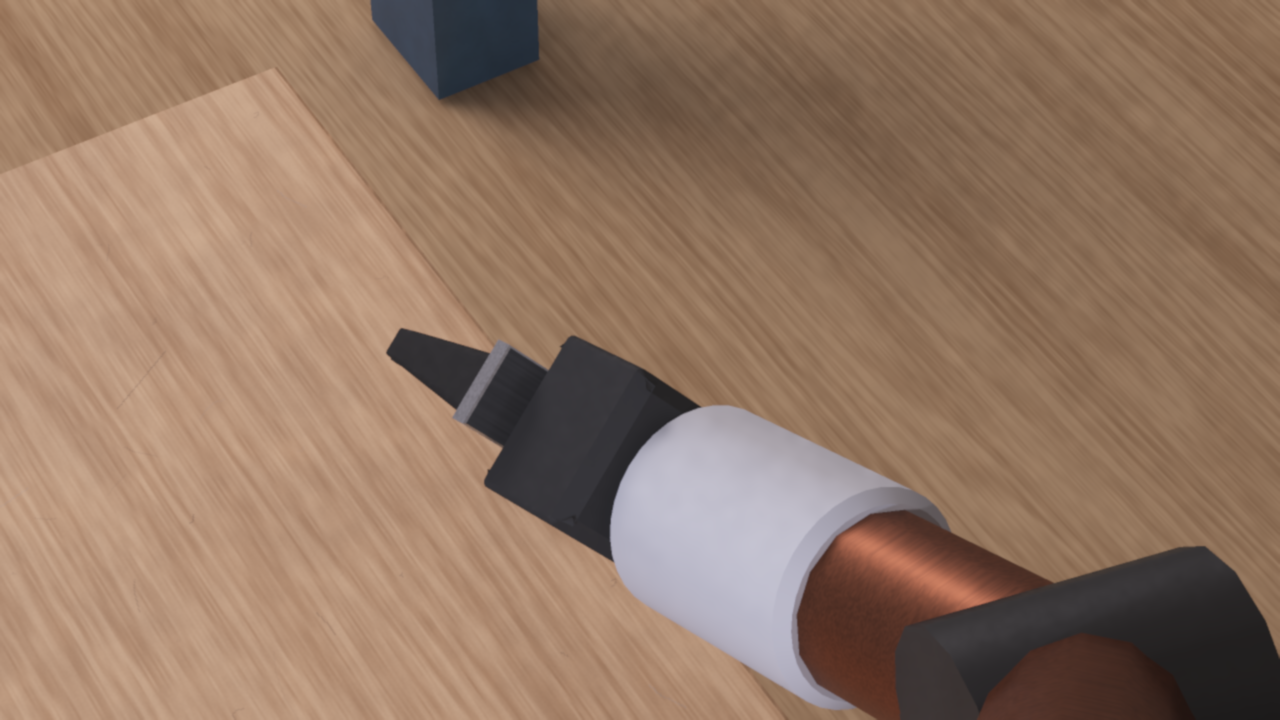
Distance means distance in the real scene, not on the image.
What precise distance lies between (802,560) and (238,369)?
483mm

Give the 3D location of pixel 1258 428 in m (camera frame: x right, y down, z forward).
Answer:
(0.447, 0.050, 2.051)

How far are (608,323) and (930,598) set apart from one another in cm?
153.2

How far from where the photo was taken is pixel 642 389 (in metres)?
0.669

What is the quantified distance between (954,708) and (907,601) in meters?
0.041

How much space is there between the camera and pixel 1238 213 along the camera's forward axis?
2199 millimetres

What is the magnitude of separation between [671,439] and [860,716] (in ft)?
4.079

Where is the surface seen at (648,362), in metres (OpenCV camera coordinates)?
(0.006, 0.002, 2.093)

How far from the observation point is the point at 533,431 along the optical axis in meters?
0.685

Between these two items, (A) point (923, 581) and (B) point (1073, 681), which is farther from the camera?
(A) point (923, 581)

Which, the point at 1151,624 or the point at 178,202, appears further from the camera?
the point at 178,202

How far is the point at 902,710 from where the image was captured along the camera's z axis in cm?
59.3

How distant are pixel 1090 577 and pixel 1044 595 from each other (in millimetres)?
13

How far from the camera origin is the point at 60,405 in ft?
3.440

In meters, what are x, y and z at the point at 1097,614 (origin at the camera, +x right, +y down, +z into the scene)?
(0.090, 0.050, 0.559)

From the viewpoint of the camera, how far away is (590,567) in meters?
0.998

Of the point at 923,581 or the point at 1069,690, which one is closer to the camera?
the point at 1069,690

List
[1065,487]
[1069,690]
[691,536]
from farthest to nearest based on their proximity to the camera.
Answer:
[1065,487]
[691,536]
[1069,690]

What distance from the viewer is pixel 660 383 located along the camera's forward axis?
67.3 cm

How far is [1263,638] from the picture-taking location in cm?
55.7

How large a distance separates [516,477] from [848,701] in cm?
10.9

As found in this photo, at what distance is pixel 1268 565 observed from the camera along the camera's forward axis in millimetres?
1966

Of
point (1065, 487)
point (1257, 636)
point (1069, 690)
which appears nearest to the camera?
point (1069, 690)
